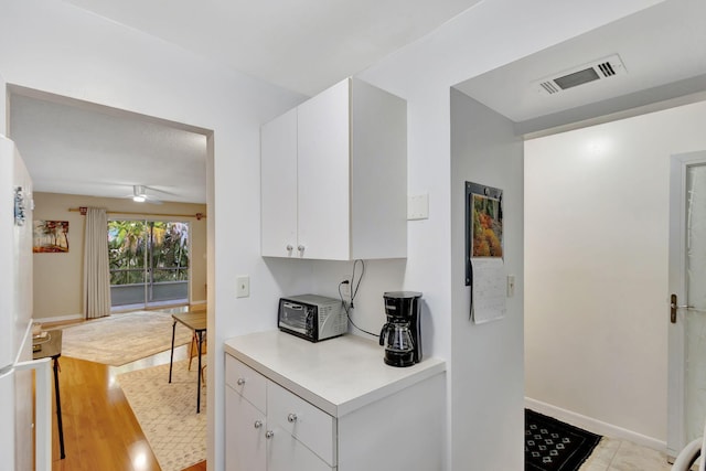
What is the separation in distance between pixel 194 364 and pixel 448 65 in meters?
4.15

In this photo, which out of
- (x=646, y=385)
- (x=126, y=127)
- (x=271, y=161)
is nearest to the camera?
(x=271, y=161)

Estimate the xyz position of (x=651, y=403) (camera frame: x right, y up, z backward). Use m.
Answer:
(2.05, -1.15, -2.31)

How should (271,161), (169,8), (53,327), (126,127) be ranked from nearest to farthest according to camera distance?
(169,8), (271,161), (126,127), (53,327)

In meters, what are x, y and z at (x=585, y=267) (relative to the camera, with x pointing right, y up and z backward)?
(1.81, -0.25, -2.63)

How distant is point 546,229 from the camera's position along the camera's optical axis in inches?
112

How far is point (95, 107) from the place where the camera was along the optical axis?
1.52 meters

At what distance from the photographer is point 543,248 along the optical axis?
2.88m

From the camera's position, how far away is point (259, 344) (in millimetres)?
1781

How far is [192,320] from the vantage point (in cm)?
307

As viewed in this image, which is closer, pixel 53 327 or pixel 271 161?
pixel 271 161

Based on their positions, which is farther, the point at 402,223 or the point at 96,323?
the point at 96,323

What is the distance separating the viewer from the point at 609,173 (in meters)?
2.50

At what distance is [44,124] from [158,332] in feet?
12.3

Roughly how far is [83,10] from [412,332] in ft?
6.50

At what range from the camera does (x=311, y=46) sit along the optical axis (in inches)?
68.2

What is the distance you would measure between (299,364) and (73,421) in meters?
2.59

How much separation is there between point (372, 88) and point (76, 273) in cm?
746

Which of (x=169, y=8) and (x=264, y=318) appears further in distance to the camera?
(x=264, y=318)

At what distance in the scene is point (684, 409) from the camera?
2.17 metres

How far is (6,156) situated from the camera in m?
0.81

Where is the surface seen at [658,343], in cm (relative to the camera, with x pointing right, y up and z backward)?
(208, -74, -230)

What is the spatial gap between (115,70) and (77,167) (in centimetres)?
351
